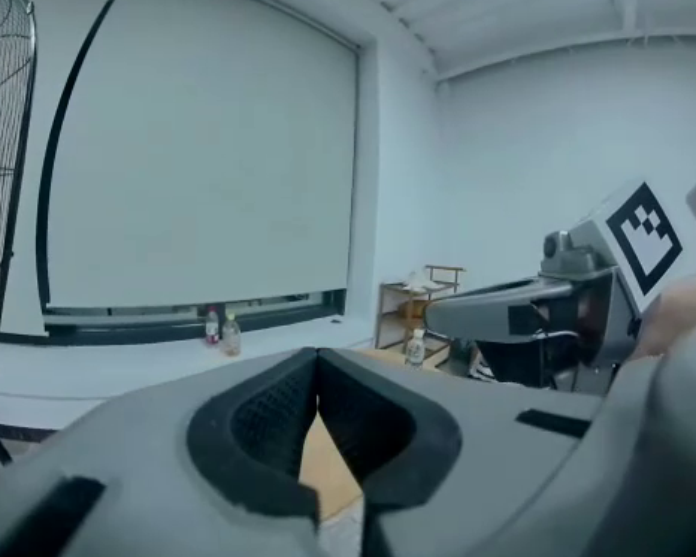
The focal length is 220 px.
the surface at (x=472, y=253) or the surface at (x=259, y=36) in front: the surface at (x=259, y=36)
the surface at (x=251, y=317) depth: 5 feet
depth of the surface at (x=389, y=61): 4 feet
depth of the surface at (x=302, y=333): 5 feet
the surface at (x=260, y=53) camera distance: 3 feet
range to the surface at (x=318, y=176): 4 feet
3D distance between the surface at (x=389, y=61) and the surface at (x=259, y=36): 3 feet
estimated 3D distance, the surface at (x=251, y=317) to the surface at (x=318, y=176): 3 feet
